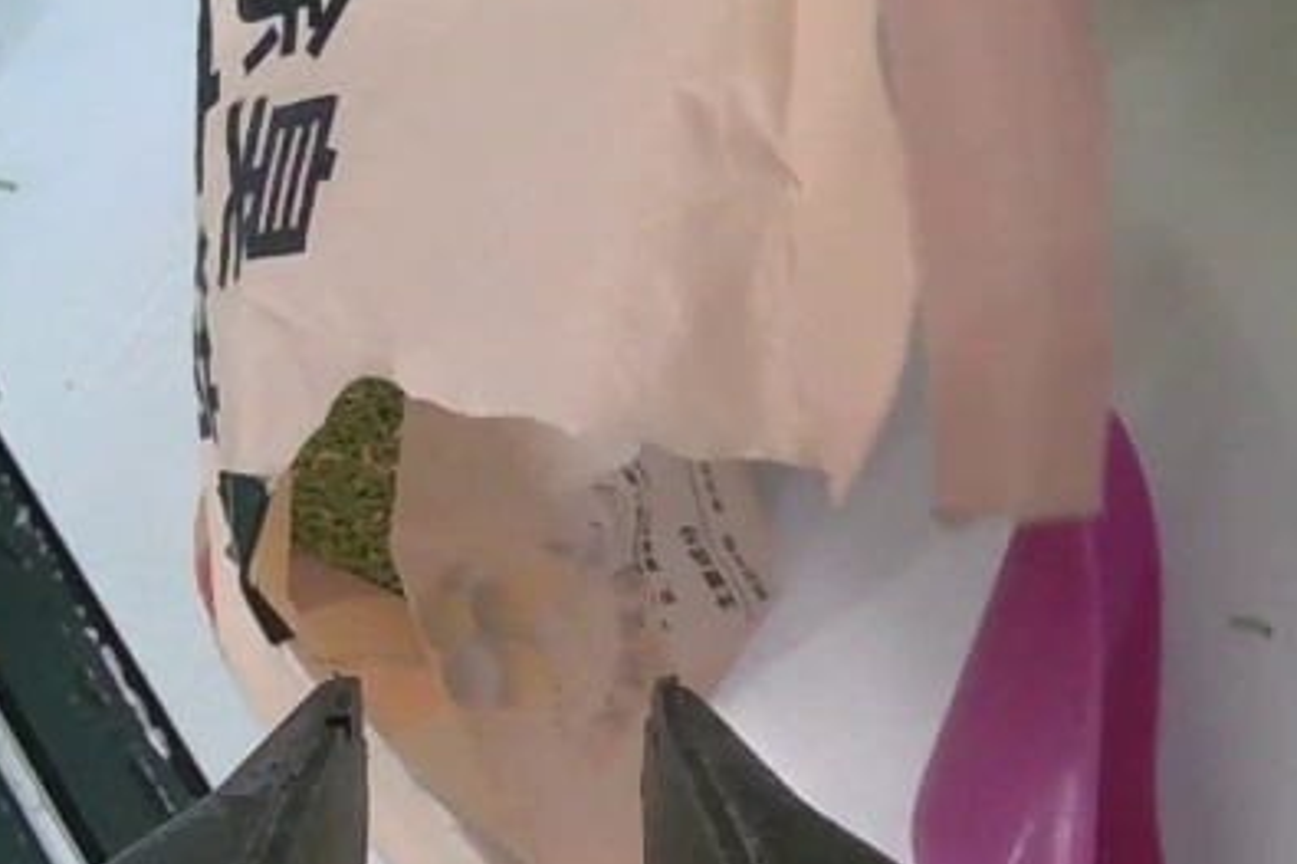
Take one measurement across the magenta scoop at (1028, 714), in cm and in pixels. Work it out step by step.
Real size ≈ 4.0 cm
Endpoints: (943, 719), (1156, 708)
Apparent size = sqrt((1156 - 943)^2 + (719 - 708)^2) = 213 px
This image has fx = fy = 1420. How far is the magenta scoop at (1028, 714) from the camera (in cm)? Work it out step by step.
Distance = focal length * real size / apparent size = 1420 * 4.0 / 213 = 26.7 cm
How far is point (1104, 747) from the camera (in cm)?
25.8
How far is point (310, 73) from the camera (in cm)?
15.7
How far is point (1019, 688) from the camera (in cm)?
26.3
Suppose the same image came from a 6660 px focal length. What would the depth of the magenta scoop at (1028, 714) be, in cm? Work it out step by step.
Distance = focal length * real size / apparent size = 6660 * 4.0 / 213 = 125.1 cm
